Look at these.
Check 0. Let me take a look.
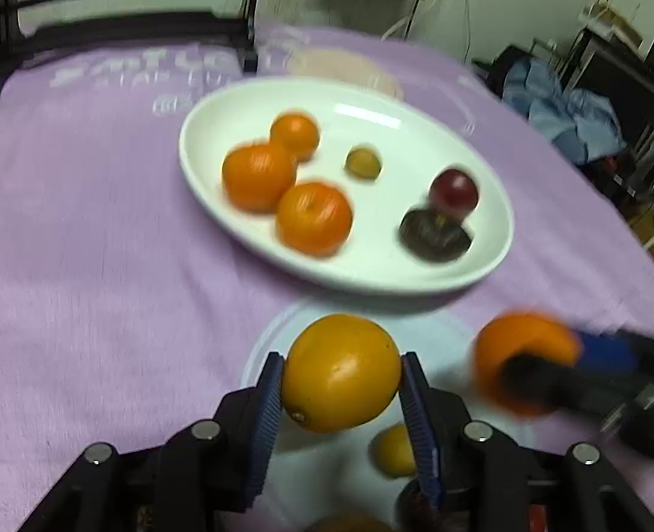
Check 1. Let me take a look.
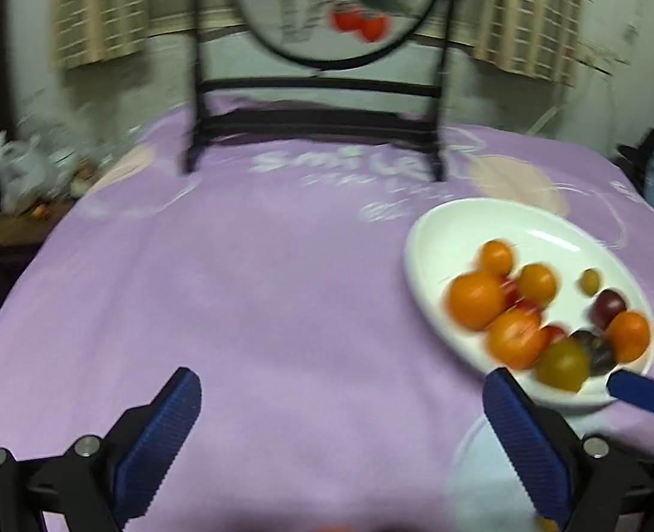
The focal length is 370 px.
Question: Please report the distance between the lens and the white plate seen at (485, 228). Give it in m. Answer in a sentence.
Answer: The distance between the lens and the white plate seen at (485, 228) is 0.369 m.

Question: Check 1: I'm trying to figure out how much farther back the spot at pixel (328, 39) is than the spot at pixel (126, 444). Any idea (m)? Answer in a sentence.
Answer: With the spot at pixel (126, 444) set to zero depth, the spot at pixel (328, 39) sits at 0.347 m.

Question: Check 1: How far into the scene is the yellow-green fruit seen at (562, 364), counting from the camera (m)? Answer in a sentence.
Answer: The range from the camera to the yellow-green fruit seen at (562, 364) is 0.203 m.

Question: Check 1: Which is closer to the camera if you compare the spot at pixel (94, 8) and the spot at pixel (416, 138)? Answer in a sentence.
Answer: Between the spot at pixel (94, 8) and the spot at pixel (416, 138), the one more in the foreground is the spot at pixel (416, 138).

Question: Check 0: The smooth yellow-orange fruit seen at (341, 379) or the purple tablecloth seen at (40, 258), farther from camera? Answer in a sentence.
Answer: Comparing the purple tablecloth seen at (40, 258) and the smooth yellow-orange fruit seen at (341, 379), the more distant object is the purple tablecloth.

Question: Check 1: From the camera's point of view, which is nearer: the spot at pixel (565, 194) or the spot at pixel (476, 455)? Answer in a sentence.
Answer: Checking the spot at pixel (565, 194) against the spot at pixel (476, 455), the one with less depth is the spot at pixel (476, 455).

